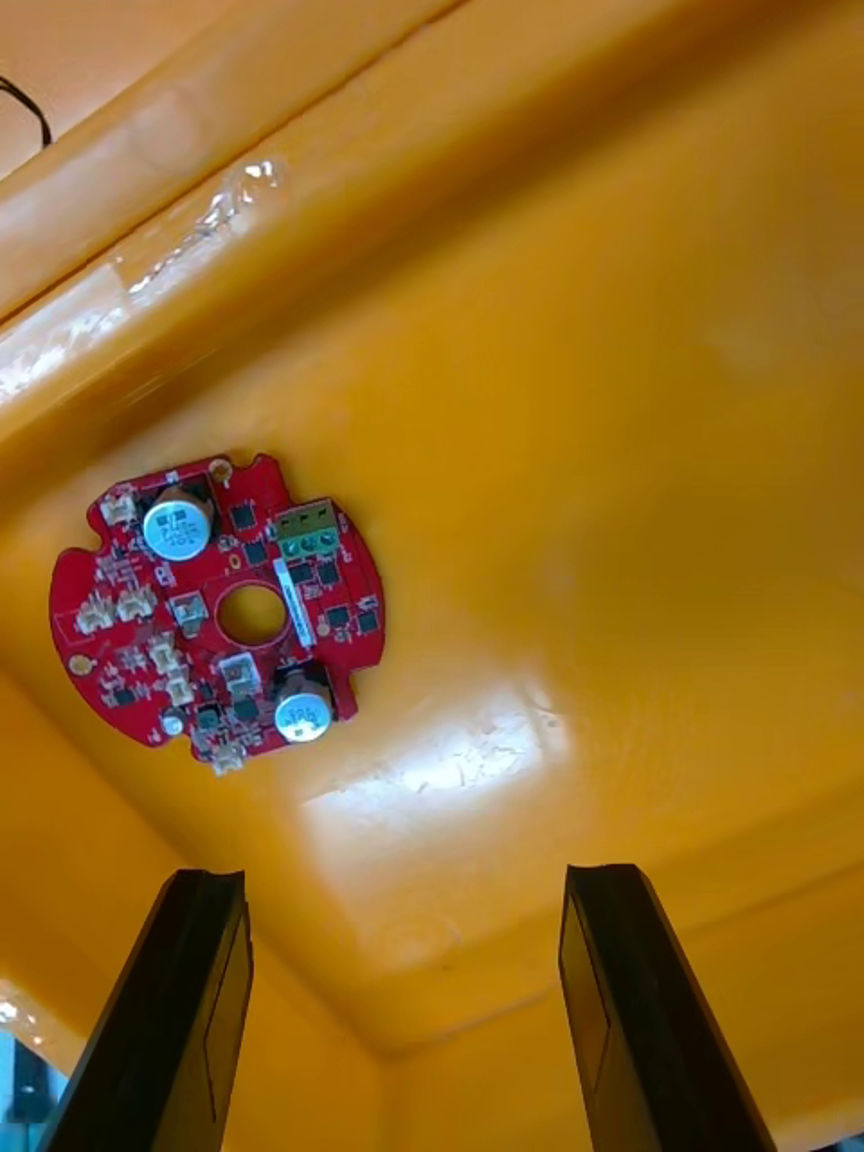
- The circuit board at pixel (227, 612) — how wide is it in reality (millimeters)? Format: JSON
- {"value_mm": 90}
